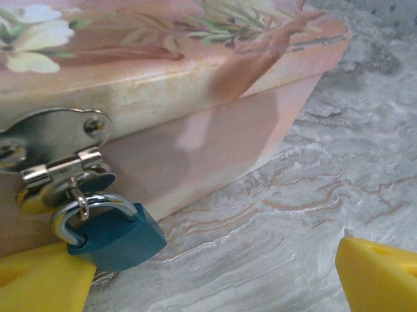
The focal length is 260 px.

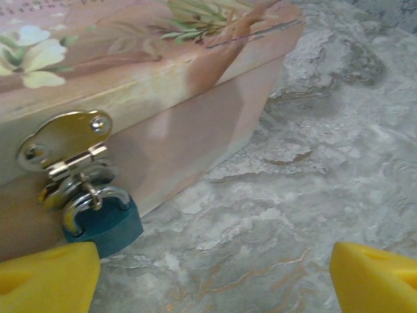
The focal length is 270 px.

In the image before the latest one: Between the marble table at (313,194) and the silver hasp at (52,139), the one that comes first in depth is the silver hasp.
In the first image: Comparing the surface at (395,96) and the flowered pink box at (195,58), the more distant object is the surface at (395,96).
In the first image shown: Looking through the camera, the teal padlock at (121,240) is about 7cm away.
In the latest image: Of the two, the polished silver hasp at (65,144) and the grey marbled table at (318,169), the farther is the grey marbled table.
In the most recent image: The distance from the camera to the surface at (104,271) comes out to 12cm.
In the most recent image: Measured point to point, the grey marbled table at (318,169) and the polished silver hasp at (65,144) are 16cm apart.
